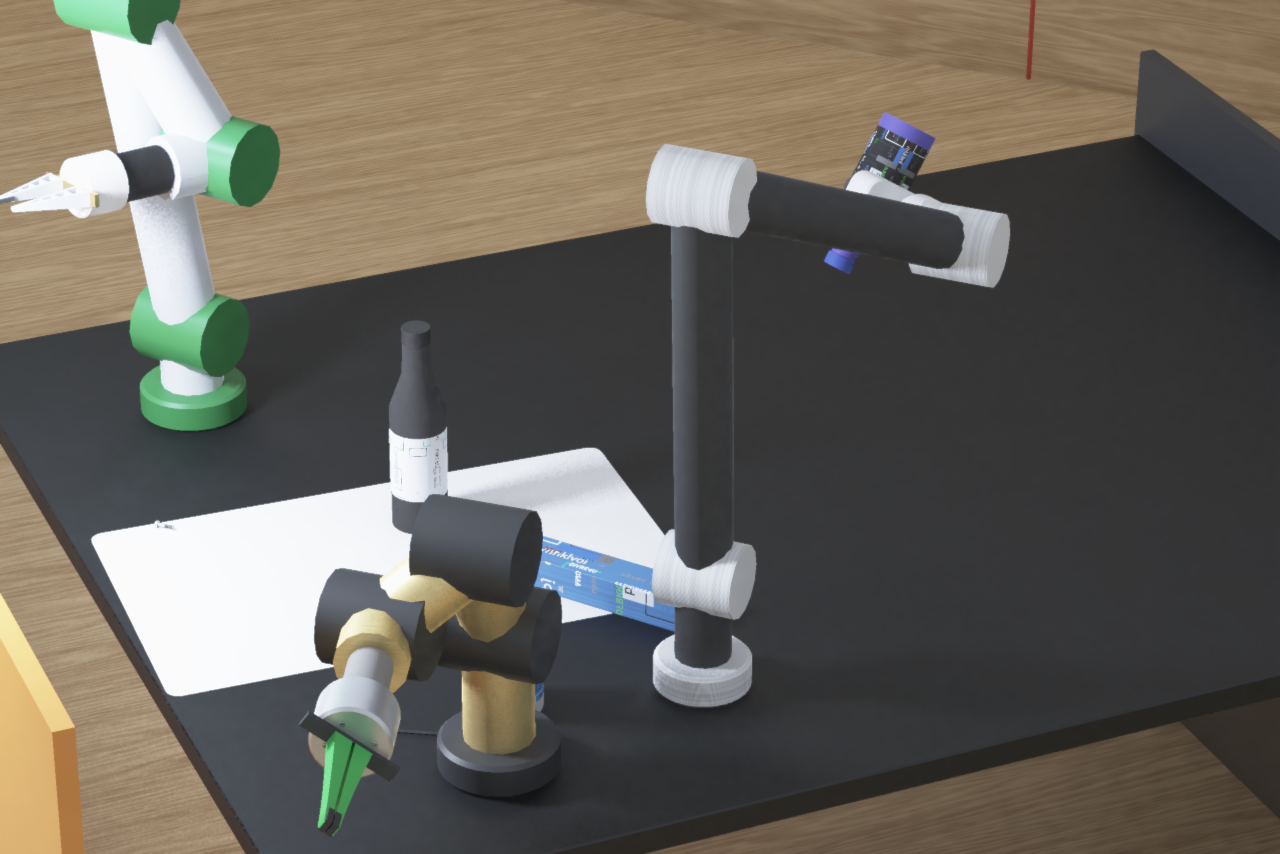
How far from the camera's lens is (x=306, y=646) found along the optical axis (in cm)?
383.6

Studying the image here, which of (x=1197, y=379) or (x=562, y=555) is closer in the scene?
(x=562, y=555)

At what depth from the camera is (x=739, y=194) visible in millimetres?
3477

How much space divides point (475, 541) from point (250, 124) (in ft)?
2.475

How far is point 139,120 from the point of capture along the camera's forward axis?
4.014 meters

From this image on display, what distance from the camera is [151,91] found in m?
3.974

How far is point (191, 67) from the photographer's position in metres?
3.979

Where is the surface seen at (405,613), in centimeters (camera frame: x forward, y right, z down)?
(345.5, -21.2, 16.9)

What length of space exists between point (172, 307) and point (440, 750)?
0.772 metres

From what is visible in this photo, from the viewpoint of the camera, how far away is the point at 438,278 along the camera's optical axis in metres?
4.566

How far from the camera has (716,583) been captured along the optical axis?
3.679 m

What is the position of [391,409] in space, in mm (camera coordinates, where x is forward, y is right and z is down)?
(3981, -259, -18)

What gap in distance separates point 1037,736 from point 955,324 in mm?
868

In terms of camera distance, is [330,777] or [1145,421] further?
[1145,421]

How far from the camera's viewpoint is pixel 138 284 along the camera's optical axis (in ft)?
20.586

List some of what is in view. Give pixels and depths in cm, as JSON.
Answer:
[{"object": "box", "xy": [602, 582], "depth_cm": 388.6}]

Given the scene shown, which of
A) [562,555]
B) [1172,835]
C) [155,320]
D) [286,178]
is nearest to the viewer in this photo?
[562,555]

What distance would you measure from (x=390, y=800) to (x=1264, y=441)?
45.94 inches
